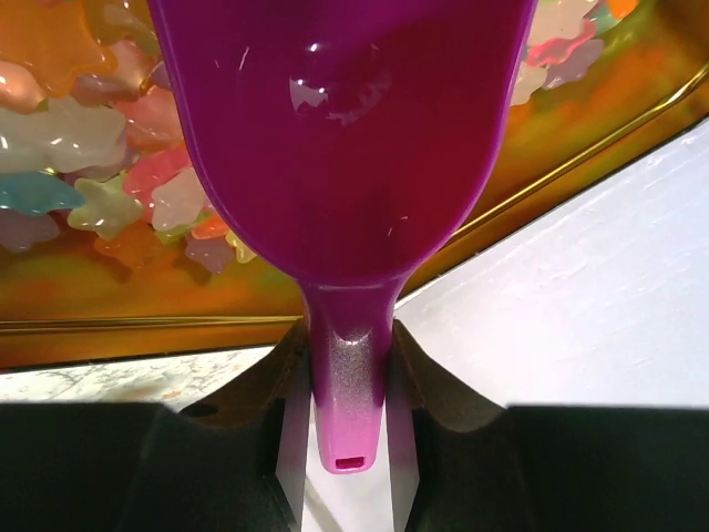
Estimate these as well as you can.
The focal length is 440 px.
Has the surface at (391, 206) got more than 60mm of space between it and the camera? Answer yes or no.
yes
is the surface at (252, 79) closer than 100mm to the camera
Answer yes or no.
yes
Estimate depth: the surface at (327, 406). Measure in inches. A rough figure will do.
5in
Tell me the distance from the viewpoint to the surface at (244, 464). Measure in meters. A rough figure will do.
0.05m
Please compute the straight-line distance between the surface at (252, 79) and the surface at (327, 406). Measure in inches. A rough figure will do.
3in
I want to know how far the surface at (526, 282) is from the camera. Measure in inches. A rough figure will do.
16in
